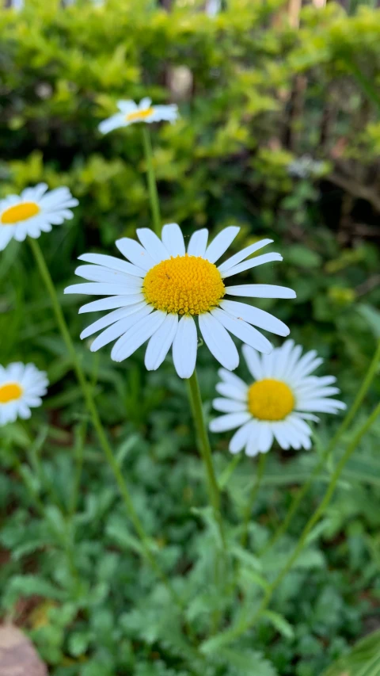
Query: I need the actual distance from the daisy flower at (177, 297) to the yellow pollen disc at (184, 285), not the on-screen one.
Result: 0.3 centimetres.
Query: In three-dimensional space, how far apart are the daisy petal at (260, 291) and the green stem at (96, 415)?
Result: 7.5 centimetres.
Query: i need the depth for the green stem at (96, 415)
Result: 22.8 centimetres.
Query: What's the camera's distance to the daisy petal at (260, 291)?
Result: 17.7 centimetres.
